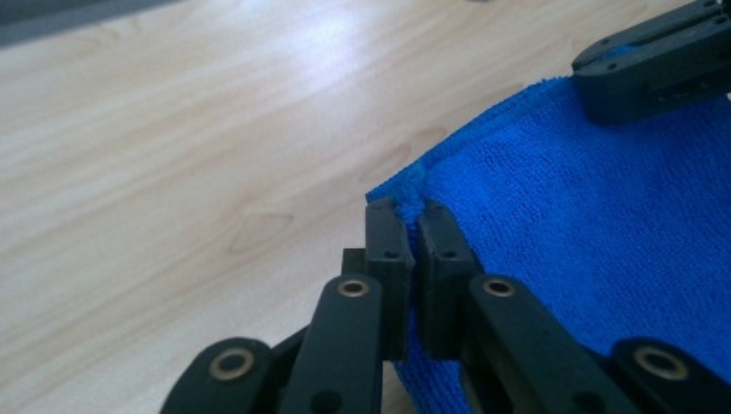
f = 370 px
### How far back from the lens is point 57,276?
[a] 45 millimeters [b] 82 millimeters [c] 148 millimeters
c

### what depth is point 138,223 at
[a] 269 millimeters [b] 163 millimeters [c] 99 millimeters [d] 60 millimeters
b

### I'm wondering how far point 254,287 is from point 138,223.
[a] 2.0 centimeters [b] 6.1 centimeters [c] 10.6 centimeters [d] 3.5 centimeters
b

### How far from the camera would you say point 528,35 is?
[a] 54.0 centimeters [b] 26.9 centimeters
b

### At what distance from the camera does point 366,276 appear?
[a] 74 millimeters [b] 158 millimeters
a

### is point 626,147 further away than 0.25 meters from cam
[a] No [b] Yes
a

